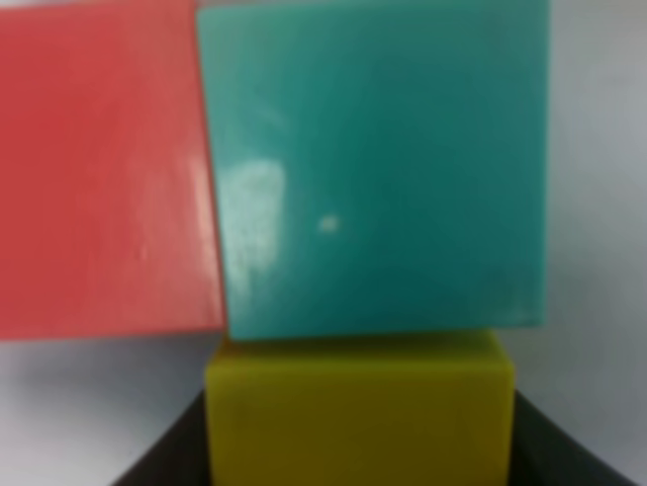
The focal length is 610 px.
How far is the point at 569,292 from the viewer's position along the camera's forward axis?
4.92 inches

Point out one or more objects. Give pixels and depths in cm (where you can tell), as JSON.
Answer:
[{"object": "teal block", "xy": [374, 168], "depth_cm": 8.4}, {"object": "red block", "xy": [105, 172]}]

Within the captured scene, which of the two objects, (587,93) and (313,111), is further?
(587,93)

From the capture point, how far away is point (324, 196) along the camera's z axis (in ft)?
0.281

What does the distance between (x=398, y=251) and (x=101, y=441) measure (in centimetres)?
5.1

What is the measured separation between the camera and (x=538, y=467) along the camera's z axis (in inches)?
3.91

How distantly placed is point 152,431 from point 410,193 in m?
0.061

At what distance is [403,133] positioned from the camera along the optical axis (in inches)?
3.28

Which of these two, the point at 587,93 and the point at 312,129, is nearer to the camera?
the point at 312,129

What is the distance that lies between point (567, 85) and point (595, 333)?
0.050 metres

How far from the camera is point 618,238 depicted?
12.3 cm

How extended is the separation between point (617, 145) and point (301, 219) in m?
0.070

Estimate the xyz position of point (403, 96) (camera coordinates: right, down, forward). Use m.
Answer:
(0.010, -0.020, 0.082)

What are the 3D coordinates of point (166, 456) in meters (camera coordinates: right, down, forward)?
(-0.027, 0.035, 0.104)

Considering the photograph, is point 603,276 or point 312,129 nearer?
point 312,129

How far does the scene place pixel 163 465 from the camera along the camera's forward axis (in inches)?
4.02

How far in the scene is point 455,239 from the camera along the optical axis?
8.6cm

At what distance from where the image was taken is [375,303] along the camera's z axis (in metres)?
0.088
